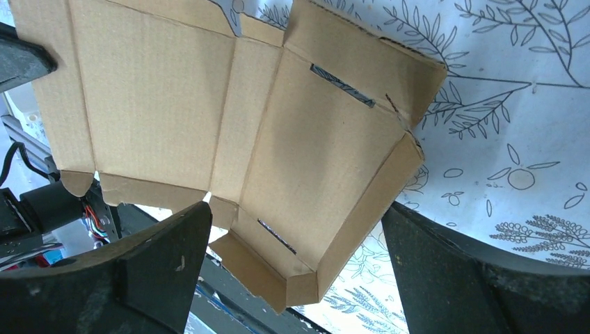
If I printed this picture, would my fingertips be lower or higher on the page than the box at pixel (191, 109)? lower
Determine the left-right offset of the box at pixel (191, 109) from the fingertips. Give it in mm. left by 65 mm
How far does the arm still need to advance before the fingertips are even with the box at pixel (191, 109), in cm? roughly 6.7 cm
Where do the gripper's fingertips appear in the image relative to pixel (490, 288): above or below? above
